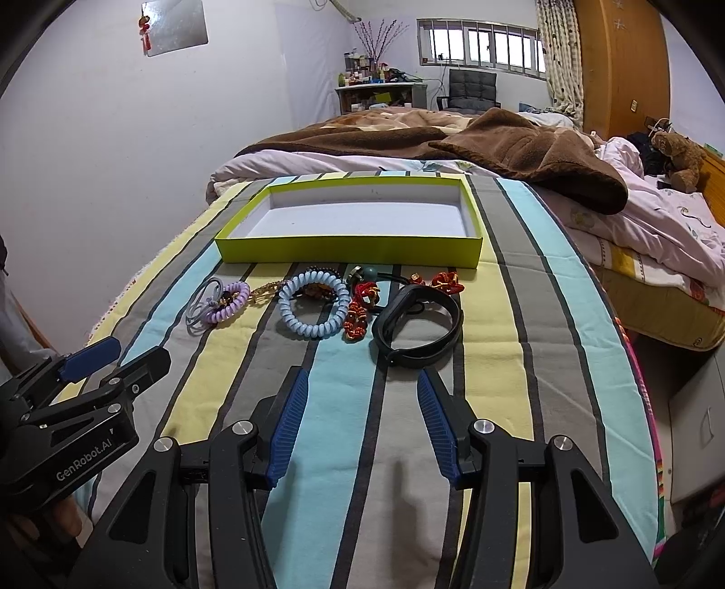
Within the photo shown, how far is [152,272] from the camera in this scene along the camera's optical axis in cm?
30.8

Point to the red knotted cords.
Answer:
[358,317]

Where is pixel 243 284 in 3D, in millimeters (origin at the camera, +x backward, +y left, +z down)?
(-246, 111, -18)

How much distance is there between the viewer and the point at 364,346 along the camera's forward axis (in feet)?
0.64

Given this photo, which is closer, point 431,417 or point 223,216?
point 431,417

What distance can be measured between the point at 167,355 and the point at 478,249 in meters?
0.25

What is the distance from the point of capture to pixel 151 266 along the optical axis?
1.050 ft

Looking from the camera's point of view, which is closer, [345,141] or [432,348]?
[432,348]

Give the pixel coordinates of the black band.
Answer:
(419, 324)

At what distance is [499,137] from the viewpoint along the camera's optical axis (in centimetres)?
60.0

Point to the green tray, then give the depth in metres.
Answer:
(349, 247), 0.253 metres

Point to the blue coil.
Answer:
(313, 306)

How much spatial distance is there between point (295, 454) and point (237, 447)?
8.9 centimetres

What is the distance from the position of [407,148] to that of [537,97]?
7.032 feet

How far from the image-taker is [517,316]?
0.20 metres

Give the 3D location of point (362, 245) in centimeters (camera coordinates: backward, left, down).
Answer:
(-25.0, -0.1, -5.3)

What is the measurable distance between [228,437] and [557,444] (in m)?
0.10

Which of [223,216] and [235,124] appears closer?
[223,216]

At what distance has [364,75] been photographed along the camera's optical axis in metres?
1.98

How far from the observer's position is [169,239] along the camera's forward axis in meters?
1.16

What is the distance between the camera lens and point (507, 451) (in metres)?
0.06
